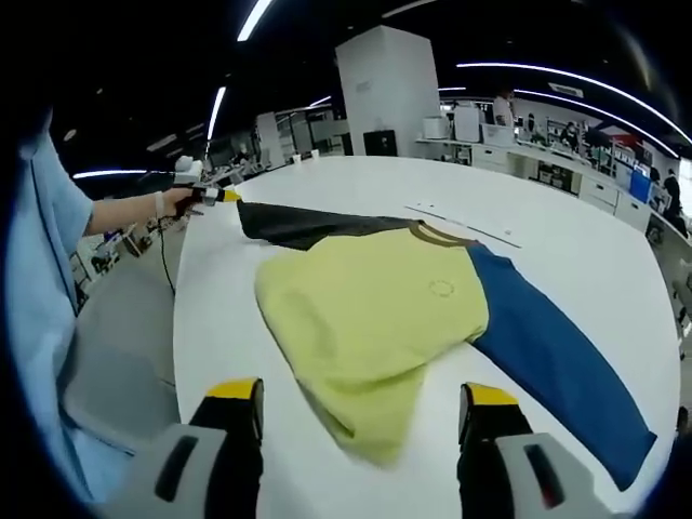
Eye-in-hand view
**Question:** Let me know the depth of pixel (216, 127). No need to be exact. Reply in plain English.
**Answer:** From where the picture was taken, pixel (216, 127) is about 150 inches away.

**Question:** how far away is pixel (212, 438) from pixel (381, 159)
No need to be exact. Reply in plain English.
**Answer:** The 3D distance between pixel (381, 159) and pixel (212, 438) comes to 53 inches.

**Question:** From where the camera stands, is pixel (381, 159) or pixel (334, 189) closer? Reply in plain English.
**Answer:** In the comparison between pixel (381, 159) and pixel (334, 189), the closer to the camera is pixel (334, 189).

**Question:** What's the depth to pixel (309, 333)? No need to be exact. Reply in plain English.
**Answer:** Looking through the camera, pixel (309, 333) is about 10 inches away.

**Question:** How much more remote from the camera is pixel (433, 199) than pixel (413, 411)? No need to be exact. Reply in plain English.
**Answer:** The front-to-back separation from pixel (413, 411) back to pixel (433, 199) is 15 inches.

